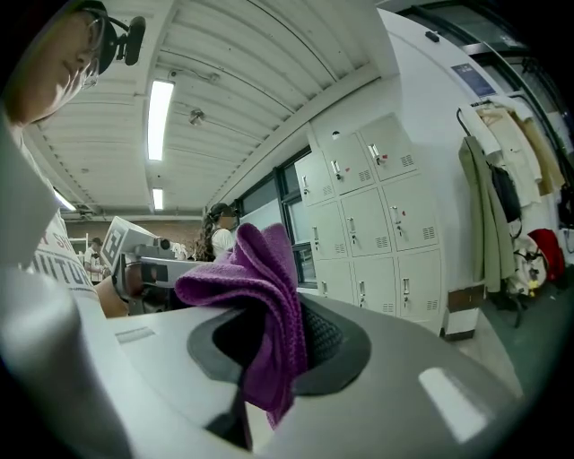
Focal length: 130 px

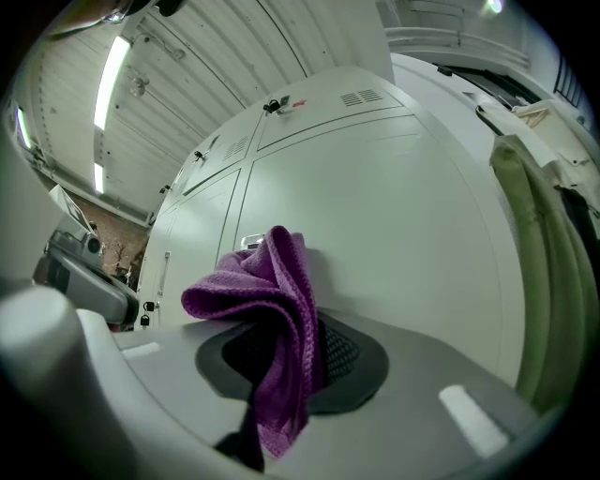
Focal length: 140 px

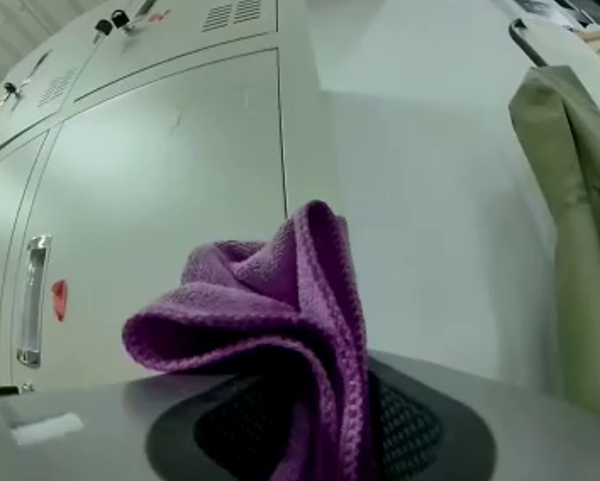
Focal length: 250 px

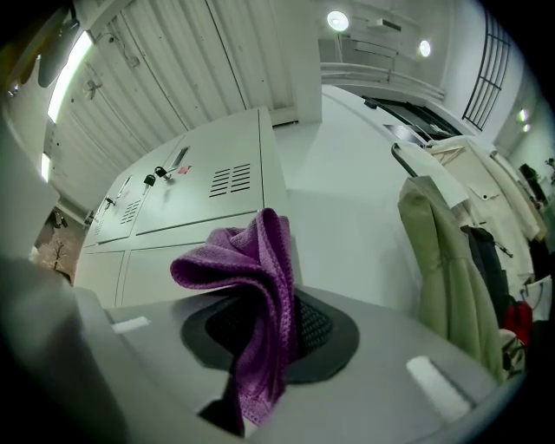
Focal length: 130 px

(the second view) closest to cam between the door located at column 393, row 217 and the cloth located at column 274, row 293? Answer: cloth
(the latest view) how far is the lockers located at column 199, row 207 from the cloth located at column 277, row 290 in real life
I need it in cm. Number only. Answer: 17.1
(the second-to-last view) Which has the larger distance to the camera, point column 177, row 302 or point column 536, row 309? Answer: point column 536, row 309
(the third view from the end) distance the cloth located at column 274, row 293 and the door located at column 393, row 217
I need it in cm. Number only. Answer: 11.1
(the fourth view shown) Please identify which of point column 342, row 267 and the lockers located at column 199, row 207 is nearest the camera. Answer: lockers located at column 199, row 207
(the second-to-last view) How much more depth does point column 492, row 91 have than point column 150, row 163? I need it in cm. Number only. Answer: 46.5
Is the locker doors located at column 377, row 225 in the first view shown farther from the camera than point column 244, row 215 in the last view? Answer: yes
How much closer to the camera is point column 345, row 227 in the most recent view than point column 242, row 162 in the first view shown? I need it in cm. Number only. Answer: 200.3
